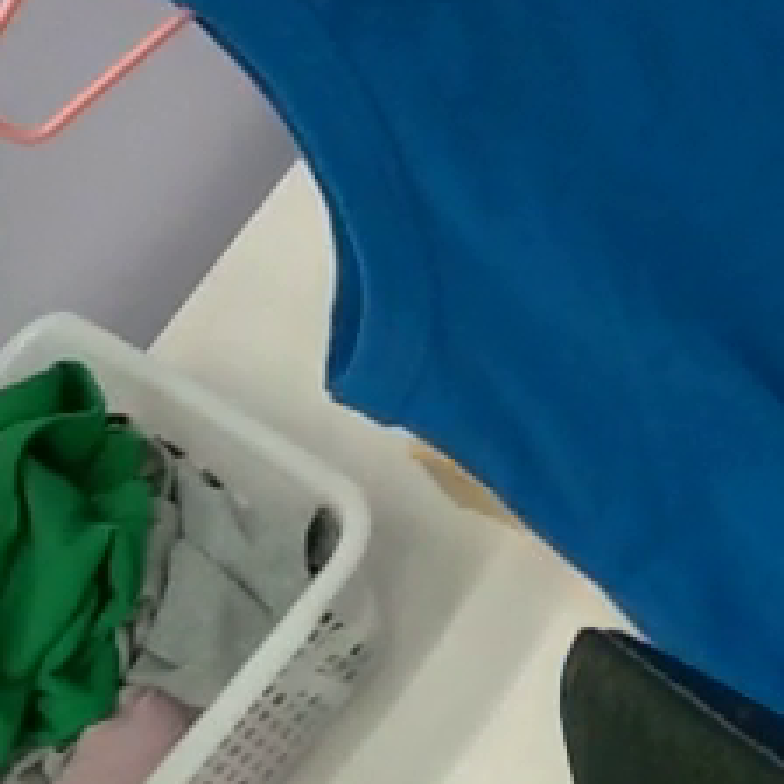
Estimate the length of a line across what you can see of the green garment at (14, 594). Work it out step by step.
True size ≈ 19.2 cm
Edge pixels: (14, 383), (14, 754)
Size in pixels = 754 - 383 = 371 px
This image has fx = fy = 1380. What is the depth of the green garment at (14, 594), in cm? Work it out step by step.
Distance from the camera = focal length × true size / size in pixels = 1380 × 19.2 / 371 = 71.4 cm
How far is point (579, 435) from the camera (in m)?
0.490
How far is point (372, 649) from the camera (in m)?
0.663
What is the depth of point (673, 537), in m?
0.514
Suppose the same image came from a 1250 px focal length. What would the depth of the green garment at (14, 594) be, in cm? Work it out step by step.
Distance from the camera = focal length × true size / size in pixels = 1250 × 19.2 / 371 = 64.7 cm
